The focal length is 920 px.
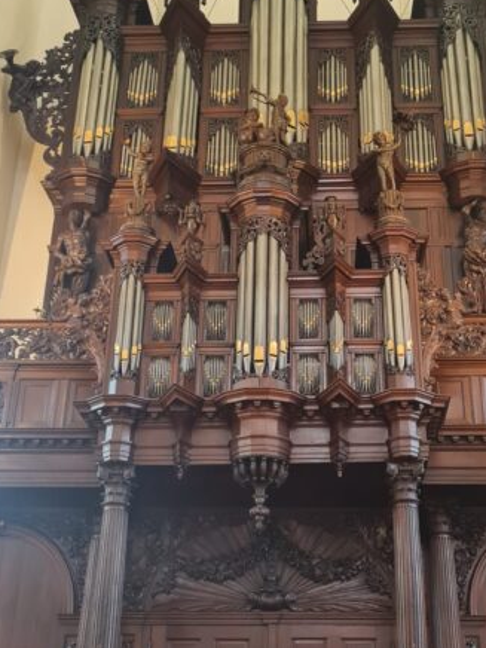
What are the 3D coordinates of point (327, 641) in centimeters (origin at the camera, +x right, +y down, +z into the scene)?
(77, 287, 832)

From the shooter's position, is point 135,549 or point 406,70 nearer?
point 135,549

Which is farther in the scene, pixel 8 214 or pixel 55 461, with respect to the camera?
pixel 8 214

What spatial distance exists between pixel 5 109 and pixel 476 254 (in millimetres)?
6190

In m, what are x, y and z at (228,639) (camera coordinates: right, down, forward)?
(-0.13, 2.88, 8.39)

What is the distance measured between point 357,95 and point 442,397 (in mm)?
4796

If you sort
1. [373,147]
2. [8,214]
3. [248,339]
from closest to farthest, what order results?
[248,339] → [373,147] → [8,214]

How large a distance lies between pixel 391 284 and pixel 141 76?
16.7 feet

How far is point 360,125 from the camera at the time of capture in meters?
10.7

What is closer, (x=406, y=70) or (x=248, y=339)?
(x=248, y=339)

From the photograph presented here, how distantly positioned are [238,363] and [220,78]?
500 cm

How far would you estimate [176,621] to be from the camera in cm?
846

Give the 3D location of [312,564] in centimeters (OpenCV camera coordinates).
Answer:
(65, 224, 856)

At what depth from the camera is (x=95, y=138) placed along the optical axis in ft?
35.5

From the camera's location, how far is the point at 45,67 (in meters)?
11.9

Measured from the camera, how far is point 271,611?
27.7ft

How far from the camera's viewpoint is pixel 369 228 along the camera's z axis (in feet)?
33.7

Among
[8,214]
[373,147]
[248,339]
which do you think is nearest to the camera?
[248,339]

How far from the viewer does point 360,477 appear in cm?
792

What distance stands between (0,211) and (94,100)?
6.06ft

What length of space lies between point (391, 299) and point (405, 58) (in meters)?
4.67

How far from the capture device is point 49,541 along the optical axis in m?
8.83

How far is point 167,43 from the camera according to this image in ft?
38.1
